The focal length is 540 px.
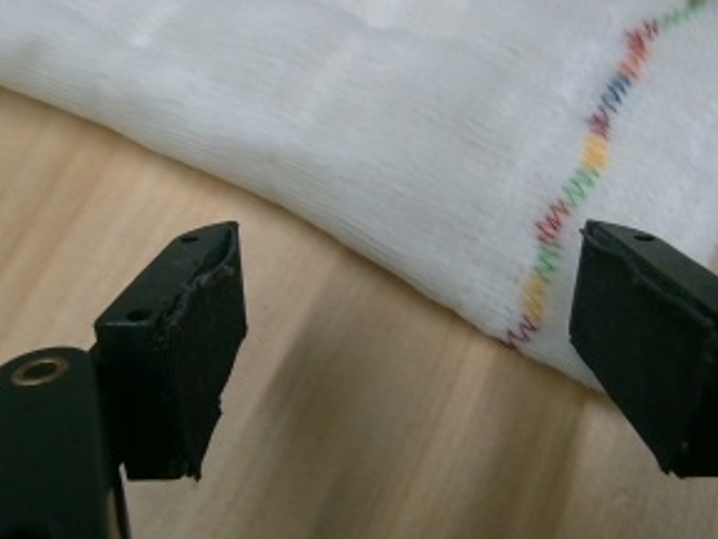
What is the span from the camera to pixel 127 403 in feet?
0.234

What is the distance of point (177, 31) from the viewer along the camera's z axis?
15.1 cm

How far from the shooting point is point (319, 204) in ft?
0.412

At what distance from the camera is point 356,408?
11.1 centimetres

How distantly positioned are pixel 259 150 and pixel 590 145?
79mm

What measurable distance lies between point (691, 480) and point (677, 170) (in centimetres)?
6.9

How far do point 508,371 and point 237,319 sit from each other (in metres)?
0.056

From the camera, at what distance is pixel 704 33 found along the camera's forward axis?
5.30 inches

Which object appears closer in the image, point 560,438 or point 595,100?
point 560,438

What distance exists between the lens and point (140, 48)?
150 mm

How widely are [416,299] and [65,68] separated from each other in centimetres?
11.4

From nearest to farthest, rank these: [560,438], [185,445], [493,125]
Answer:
[185,445], [560,438], [493,125]

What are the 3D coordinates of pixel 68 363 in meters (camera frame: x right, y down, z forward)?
(-0.037, 0.012, 0.069)

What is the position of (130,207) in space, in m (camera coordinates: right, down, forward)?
(-0.056, -0.015, 0.133)

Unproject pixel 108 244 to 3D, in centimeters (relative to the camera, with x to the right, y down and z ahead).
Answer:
(-6.0, -0.6, 13.0)

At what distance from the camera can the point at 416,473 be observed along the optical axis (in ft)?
0.347

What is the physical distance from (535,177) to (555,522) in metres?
0.073

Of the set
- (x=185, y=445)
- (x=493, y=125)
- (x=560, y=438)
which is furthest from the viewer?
(x=493, y=125)

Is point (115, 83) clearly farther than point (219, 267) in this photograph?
Yes

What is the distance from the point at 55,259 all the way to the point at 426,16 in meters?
0.111

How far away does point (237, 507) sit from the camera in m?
0.106

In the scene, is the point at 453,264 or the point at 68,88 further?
the point at 68,88

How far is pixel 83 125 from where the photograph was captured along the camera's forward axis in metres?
0.144
